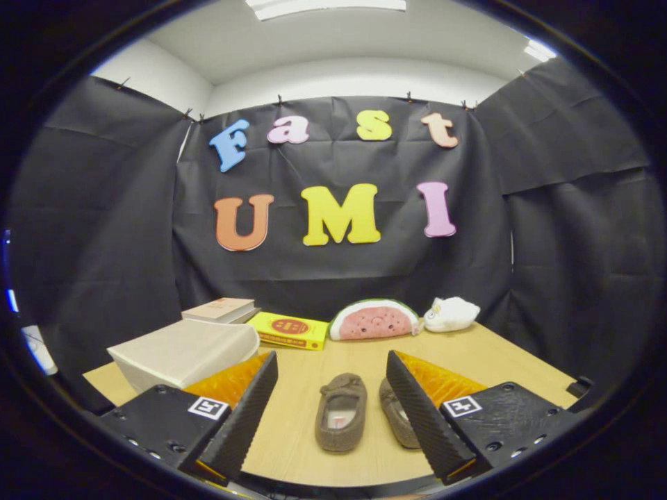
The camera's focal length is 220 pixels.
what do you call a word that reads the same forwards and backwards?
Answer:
a palindrome
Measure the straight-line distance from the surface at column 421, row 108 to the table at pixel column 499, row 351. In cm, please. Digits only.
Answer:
149.8
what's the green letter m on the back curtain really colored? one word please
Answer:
yellow
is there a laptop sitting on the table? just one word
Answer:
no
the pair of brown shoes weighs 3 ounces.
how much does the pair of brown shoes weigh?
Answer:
the pair of brown shoes weighs 3 ounces.
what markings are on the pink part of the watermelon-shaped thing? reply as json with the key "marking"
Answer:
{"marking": "dark spots like seeds"}
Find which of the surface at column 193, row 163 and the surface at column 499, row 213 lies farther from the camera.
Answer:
surface at column 193, row 163
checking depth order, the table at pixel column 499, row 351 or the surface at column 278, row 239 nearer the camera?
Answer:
table at pixel column 499, row 351
